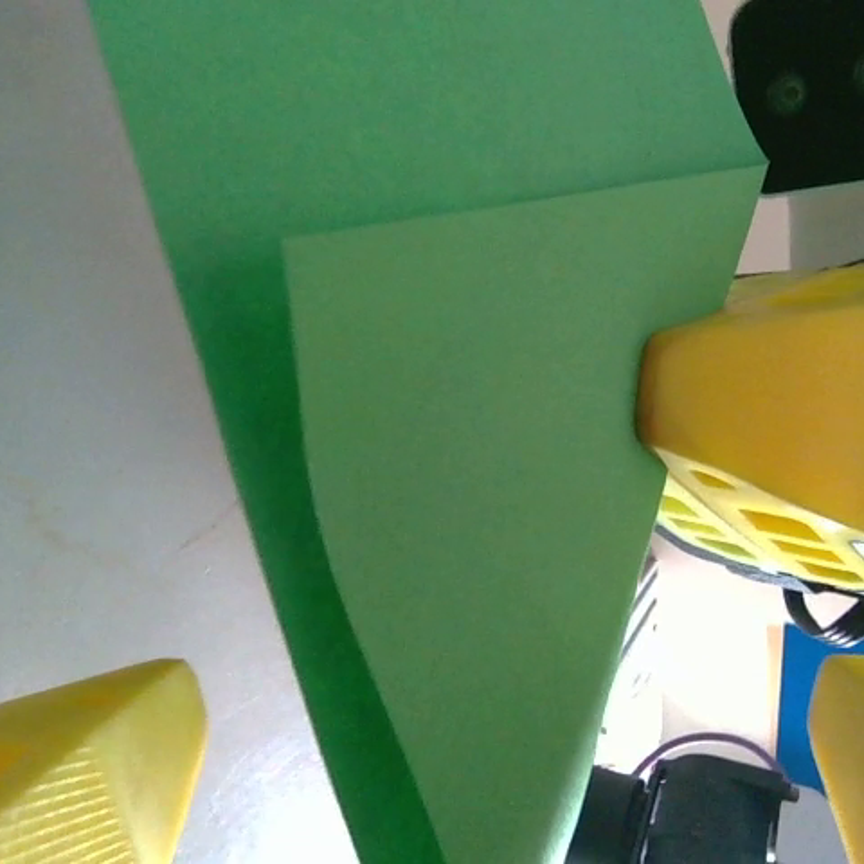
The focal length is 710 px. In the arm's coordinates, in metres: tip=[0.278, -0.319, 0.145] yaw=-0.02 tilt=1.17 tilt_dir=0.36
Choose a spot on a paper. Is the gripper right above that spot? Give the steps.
Paper: pixel (476, 450)
Spot straight below the gripper: (505, 694)
Error right in the image ≈ -0.013 m
Error up in the image ≈ 0.035 m
Image right, in the arm's axes = (cos(yaw), sin(yaw)) = (cos(-0.02), sin(-0.02)) = (1.000, -0.020)
Image up, in the arm's axes = (-sin(yaw), cos(yaw)) = (0.020, 1.000)
Move = error right × image right + error up × image up = -0.013 × (1.000, -0.020) + 0.035 × (0.020, 1.000) = (-0.012, 0.035) m
Target = tip + move = (0.278, -0.319) + (-0.012, 0.035) = (0.266, -0.284) m
Length of the move = √((-0.012)² + 0.035²) = 0.037 m
Lined up (within 0.02 m)? 0.037 ≥ 0.02, so no
